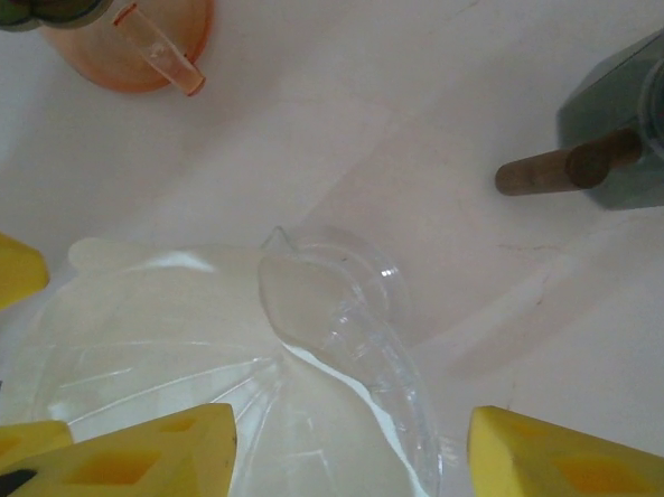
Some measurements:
How far do I shift left or right to line up with the brown stub handle?
A: right: 0.093 m
B: left: 0.093 m
-> A
What distance is the brown stub handle from the camera at?
A: 0.090 m
B: 0.257 m
C: 0.128 m
D: 0.181 m
-> D
